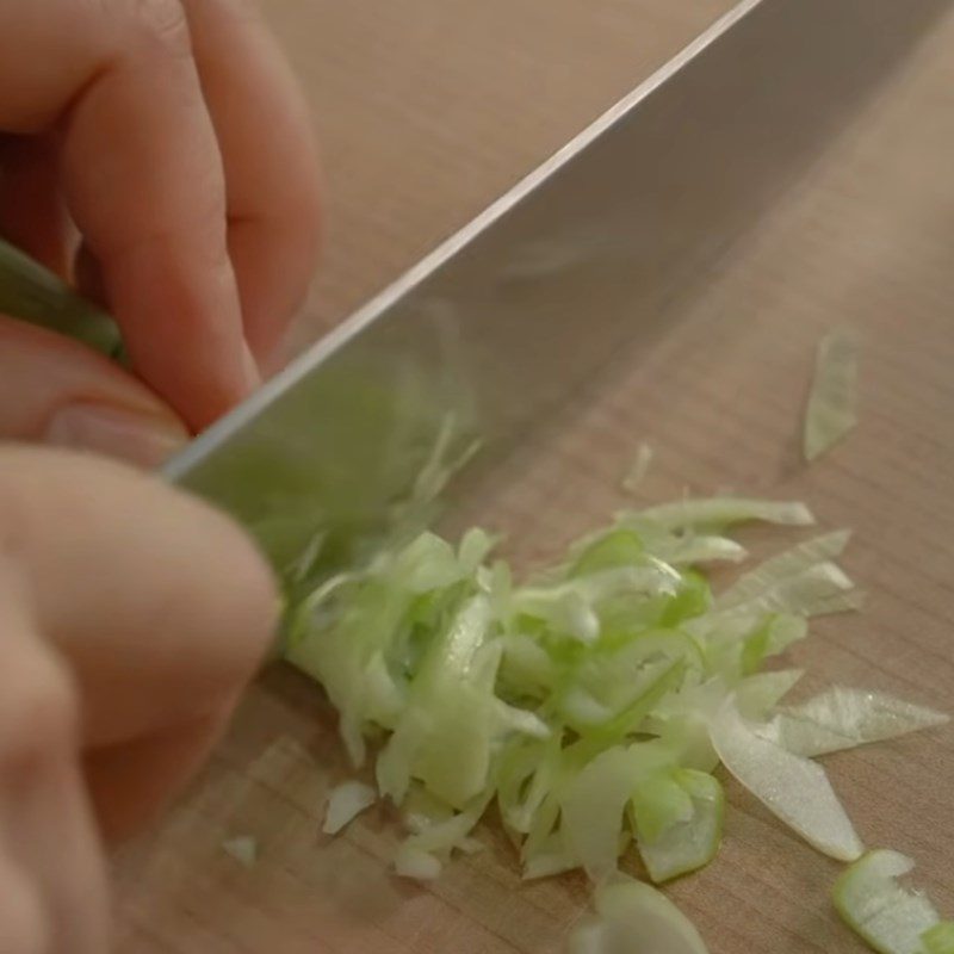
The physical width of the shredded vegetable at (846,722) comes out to 0.6 centimetres.
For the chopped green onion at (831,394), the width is 0.5 centimetres.
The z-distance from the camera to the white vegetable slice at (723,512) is 24.9 centimetres.
